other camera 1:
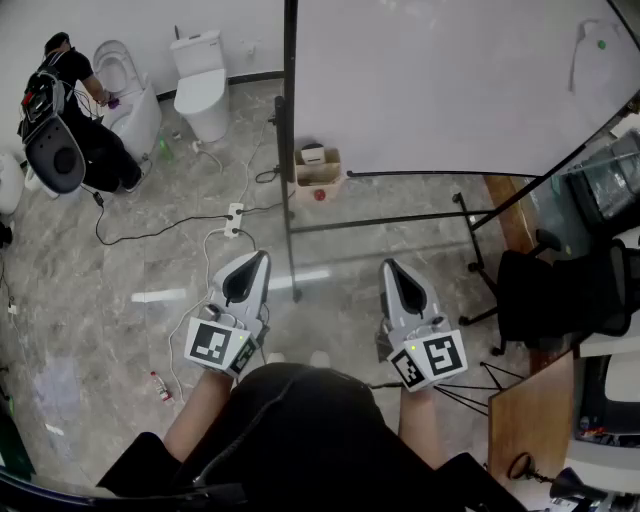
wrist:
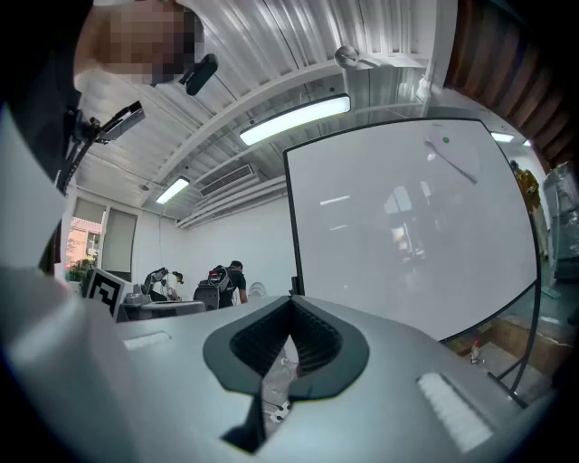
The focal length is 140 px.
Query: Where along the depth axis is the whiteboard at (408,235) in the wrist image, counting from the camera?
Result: 1.2 ft
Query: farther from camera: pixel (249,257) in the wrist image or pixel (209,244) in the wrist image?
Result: pixel (209,244) in the wrist image
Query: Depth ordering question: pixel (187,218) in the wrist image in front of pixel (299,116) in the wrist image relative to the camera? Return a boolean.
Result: false
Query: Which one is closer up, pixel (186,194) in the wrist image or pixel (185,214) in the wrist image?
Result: pixel (186,194) in the wrist image
